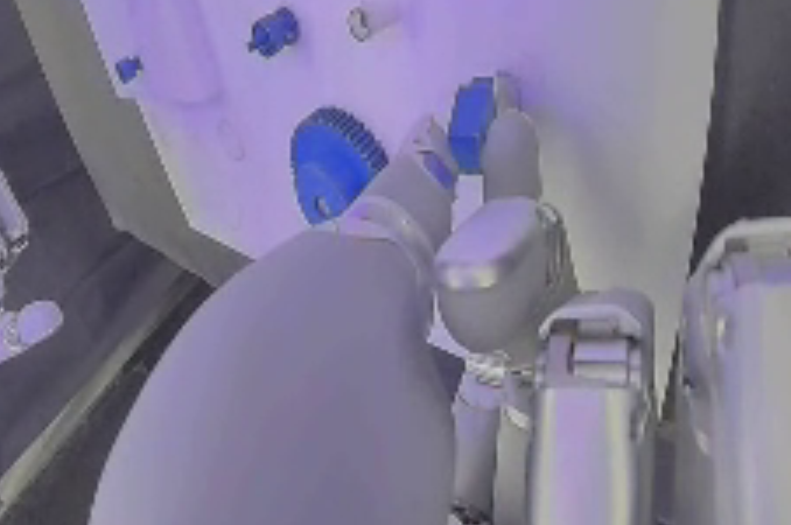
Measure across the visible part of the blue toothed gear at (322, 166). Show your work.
Actual span ≈ 3.9 cm
Edge pixels: (298, 191), (362, 127)
Span in the image = √((362 − 298)² + (191 − 127)²) = 91 px
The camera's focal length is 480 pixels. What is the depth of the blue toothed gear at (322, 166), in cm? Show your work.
Distance from the camera = focal length × actual span ÷ span in the image = 480 × 3.9 ÷ 91 = 20.6 cm
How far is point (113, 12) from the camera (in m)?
0.254
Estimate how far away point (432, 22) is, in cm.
14.5
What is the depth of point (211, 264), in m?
0.414
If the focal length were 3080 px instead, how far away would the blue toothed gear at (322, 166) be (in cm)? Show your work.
Distance from the camera = focal length × actual span ÷ span in the image = 3080 × 3.9 ÷ 91 = 132.0 cm
